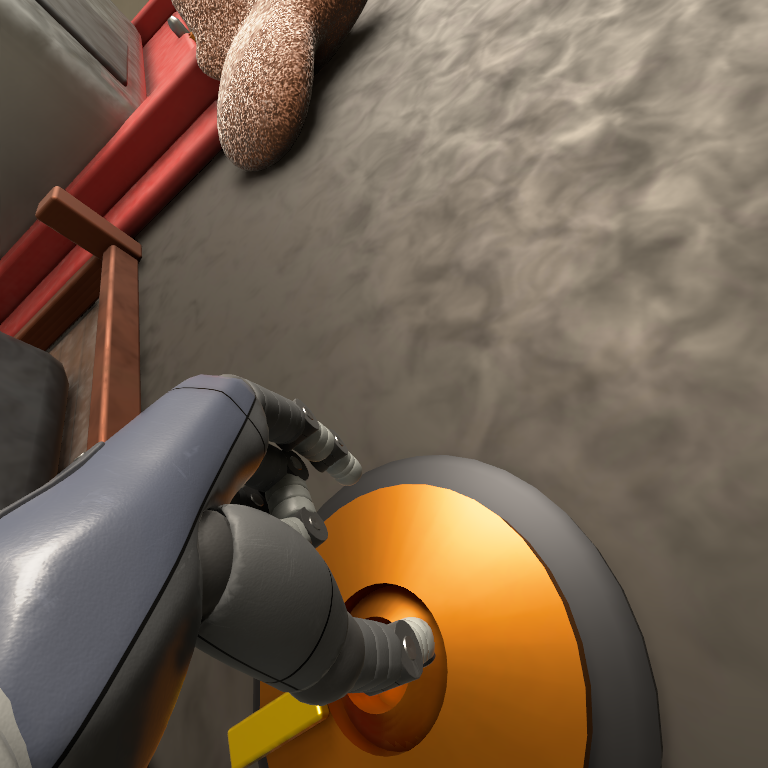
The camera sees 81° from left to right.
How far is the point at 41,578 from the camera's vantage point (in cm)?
6.3

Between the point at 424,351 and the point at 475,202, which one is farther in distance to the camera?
the point at 475,202

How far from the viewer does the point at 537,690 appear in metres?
0.237

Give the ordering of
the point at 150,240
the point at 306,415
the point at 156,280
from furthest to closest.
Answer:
the point at 150,240
the point at 156,280
the point at 306,415

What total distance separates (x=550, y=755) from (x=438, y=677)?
0.065 m

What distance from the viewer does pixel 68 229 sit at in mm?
860

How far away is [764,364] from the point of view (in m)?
0.280

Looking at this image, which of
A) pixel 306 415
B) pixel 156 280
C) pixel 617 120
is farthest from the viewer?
pixel 156 280

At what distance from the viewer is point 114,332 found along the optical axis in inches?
28.59

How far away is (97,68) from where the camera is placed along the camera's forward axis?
1033 millimetres

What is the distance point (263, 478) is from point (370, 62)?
0.858 metres

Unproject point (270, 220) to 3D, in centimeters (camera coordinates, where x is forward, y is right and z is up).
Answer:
(72.4, -18.3, 26.4)

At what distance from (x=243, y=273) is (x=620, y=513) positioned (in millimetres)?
605

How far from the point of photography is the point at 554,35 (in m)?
0.539

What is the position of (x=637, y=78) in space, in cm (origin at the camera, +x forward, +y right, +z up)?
(43.9, 24.8, 29.9)

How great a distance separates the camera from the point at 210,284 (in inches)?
29.10

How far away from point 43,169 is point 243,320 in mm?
826

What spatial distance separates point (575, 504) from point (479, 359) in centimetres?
14.5

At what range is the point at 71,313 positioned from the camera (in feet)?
3.223

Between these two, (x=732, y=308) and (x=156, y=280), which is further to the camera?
(x=156, y=280)

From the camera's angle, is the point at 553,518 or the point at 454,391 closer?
the point at 553,518

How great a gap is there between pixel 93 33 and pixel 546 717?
1.640 metres

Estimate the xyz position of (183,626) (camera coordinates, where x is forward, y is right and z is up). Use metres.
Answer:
(0.074, -0.033, -0.040)
